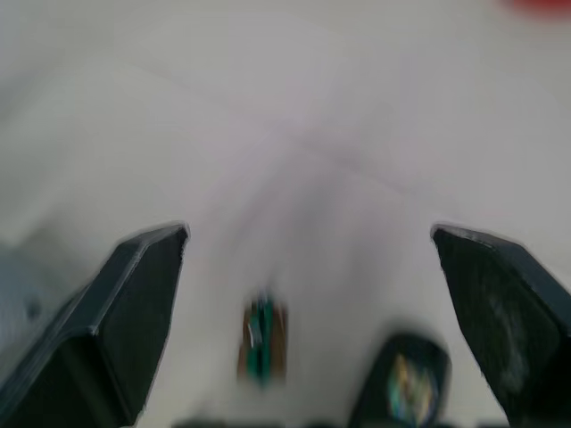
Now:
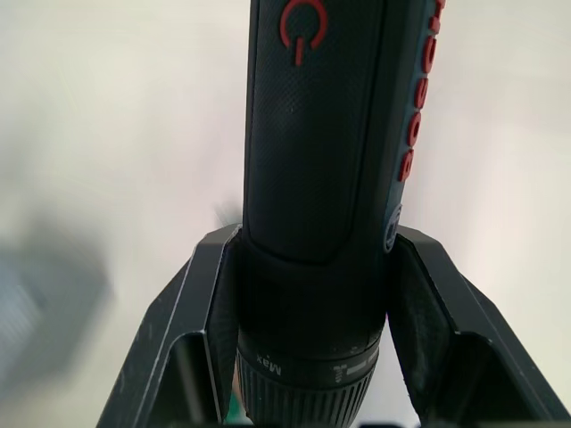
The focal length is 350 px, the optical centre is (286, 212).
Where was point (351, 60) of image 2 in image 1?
moved
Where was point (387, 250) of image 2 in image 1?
on the gripper
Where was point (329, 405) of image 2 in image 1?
moved
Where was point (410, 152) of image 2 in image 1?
moved
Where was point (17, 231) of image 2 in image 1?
[10, 227]
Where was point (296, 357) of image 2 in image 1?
moved
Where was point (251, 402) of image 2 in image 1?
on the gripper
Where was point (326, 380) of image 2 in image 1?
moved
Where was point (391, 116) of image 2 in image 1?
moved
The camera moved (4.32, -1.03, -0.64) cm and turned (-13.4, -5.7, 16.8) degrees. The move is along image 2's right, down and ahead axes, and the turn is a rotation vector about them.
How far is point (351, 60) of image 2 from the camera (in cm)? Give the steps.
In image 1: it moved, so can't triangulate
Depth by eye ≈ 5.9 cm
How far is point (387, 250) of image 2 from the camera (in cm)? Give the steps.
In image 1: it moves with the camera, so can't triangulate
Depth by eye ≈ 7.4 cm
